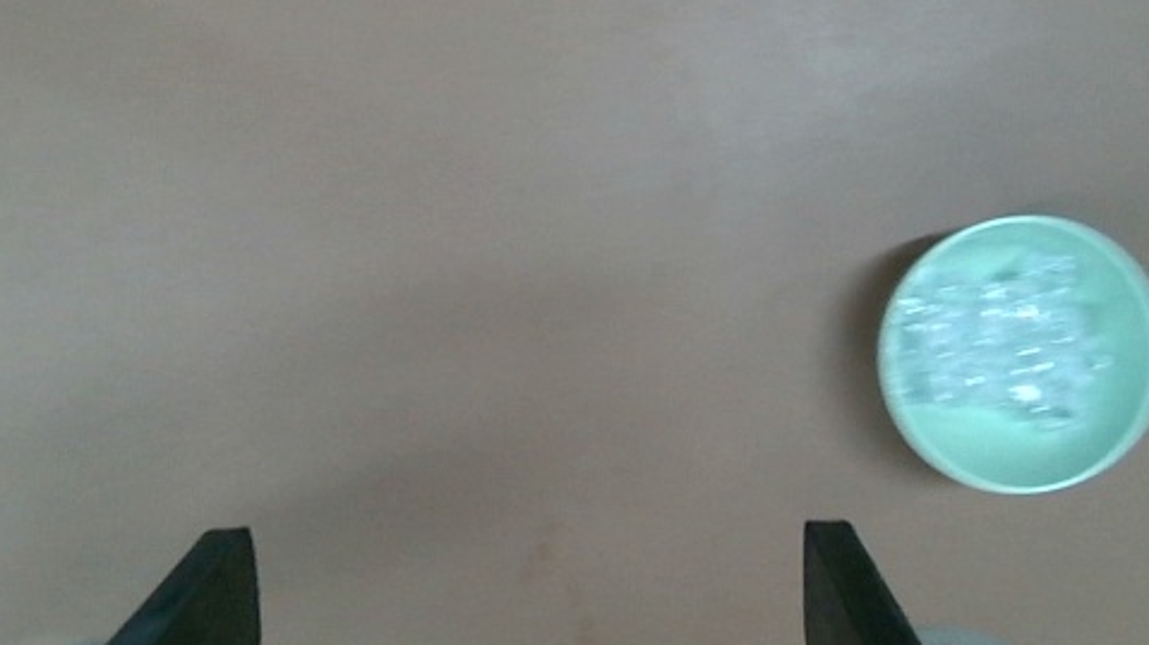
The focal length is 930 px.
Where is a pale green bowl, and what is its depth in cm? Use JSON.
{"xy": [984, 449], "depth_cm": 46.6}
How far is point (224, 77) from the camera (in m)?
0.503
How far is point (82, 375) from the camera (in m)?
0.507
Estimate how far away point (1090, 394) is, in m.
0.470
